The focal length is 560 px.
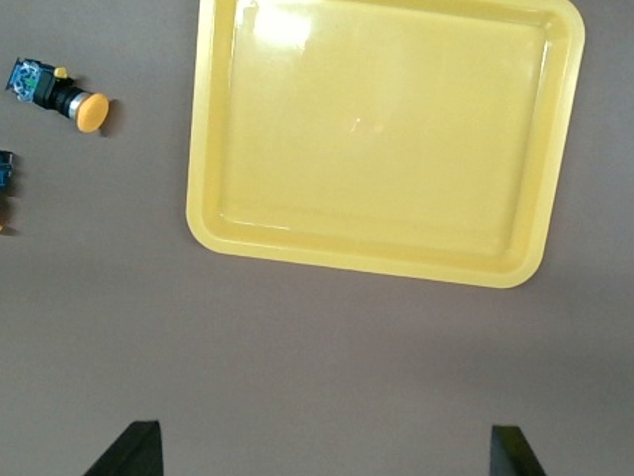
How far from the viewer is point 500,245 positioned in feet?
1.751

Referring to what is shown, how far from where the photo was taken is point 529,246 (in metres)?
0.508

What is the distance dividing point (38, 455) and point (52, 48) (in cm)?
42.5

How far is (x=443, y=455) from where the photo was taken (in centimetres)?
58.4

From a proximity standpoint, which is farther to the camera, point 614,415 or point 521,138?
point 614,415

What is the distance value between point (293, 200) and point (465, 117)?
0.181 metres

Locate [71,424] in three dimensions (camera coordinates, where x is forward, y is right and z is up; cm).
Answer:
(62.0, -26.0, -19.9)

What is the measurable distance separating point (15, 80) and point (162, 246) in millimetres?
196

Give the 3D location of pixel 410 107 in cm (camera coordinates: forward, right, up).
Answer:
(51.5, 8.7, 12.1)

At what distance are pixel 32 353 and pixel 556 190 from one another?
55.6 centimetres

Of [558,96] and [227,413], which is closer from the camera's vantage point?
[558,96]

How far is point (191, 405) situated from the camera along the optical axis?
0.601m

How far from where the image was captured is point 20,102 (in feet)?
1.819

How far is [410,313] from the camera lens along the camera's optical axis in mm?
556

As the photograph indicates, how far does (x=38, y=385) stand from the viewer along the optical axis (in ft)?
2.016

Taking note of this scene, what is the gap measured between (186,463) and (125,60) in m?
0.418

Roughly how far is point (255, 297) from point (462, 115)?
0.881 ft

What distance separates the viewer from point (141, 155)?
55.3 centimetres

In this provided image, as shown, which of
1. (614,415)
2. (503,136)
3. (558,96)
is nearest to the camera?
(558,96)

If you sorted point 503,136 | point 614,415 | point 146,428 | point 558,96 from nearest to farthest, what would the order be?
point 146,428
point 558,96
point 503,136
point 614,415

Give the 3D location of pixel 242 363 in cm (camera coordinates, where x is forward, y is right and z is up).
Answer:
(58.6, -7.6, -12.9)

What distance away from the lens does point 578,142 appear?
50.6cm

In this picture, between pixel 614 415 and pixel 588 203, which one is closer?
pixel 588 203
